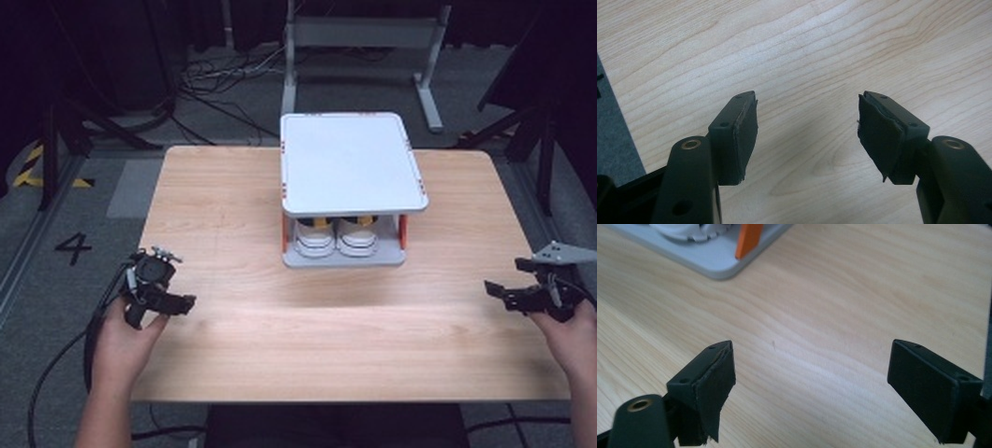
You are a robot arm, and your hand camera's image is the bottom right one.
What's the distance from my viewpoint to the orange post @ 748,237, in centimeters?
About 22.6 centimetres.
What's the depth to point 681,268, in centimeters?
Roughly 23.9 centimetres.
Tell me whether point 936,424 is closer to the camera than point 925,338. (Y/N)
Y
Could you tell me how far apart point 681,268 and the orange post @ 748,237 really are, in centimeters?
Best guess: 8.9 centimetres.
